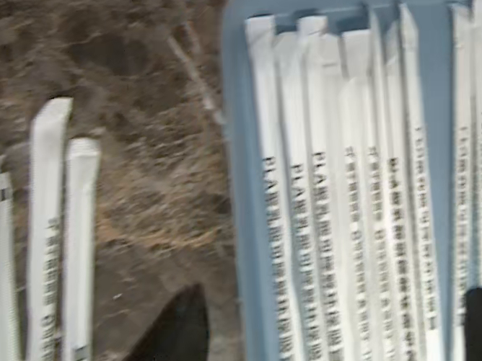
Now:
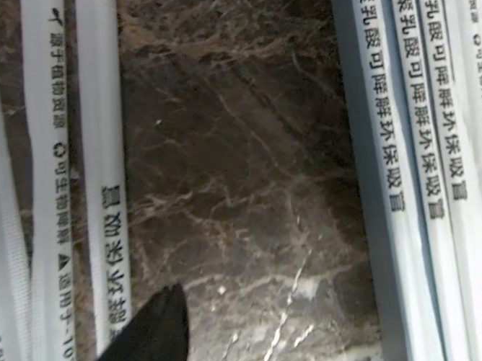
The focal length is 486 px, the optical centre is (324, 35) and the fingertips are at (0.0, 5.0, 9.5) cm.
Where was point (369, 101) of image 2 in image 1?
[267, 284]
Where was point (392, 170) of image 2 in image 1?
[284, 338]
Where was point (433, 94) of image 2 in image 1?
[319, 279]
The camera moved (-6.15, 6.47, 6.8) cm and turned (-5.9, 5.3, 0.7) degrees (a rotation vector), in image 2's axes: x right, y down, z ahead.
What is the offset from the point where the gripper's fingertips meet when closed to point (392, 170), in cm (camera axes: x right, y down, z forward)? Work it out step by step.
Same point in image 1: (284, 338)
Lens distortion: small
Without the rotation = (284, 338) rotated by (5.9, -5.3, -0.7) degrees = (245, 276)
Shift in x = 245 - 392 = -147 px
Pixels from centre = 245 - 324 = -79 px
Depth = (focal length * move right - pixels from centre * move ahead) / shift = (486 * (-6.15) - (-79) * 6.8) / (-147) = (-2988.9 - (-537.2)) / (-147) = -2451.7 / (-147) = 16.7 cm
Right of the camera ~ 2.3 cm
Down from the camera ~ 4.4 cm
From the fingertips = (right, down, depth) - fingertips = (2.3, 4.4, 16.7) - (0.0, 5.0, 9.5) = (2.3, -0.6, 7.2) cm
Would the fingertips close on that exact spot? no
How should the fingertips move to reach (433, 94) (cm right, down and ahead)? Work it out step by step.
Same point in image 1: (319, 279)
Lens distortion: small
Without the rotation = (319, 279) rotated by (5.9, -5.3, -0.7) degrees = (278, 221)
Shift in x = 278 - 433 = -155 px
Pixels from centre = 278 - 324 = -46 px
Depth = (focal length * move right - pixels from centre * move ahead) / shift = (486 * (-6.15) - (-46) * 6.8) / (-155) = (-2988.9 - (-312.8)) / (-155) = -2676.1 / (-155) = 17.3 cm
Right of the camera = (x - centre x) * depth / focal length = (433 - 324) * 17.3 / 486 = 3.9 cm
Down from the camera = (y - centre y) * depth / focal length = (94 - 35) * 17.3 / 486 = 2.1 cm
From the fingertips = (right, down, depth) - fingertips = (3.9, 2.1, 17.3) - (0.0, 5.0, 9.5) = (3.9, -2.9, 7.8) cm
Would the fingertips close on that exact spot? no
